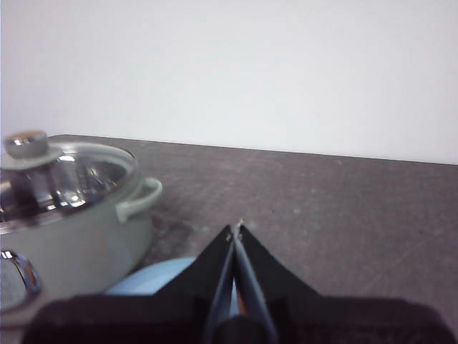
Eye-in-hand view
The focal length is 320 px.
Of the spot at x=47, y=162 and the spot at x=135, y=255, the spot at x=135, y=255 is lower.
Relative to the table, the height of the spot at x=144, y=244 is 1.8 inches.
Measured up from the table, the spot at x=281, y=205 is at 0.0 inches.
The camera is 11.7 inches above the table.
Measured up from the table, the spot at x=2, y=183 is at 4.6 inches.
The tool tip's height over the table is 8.6 inches.
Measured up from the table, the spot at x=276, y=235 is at 0.0 inches.
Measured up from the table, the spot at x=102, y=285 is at 1.5 inches.
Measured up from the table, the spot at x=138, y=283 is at 0.8 inches.
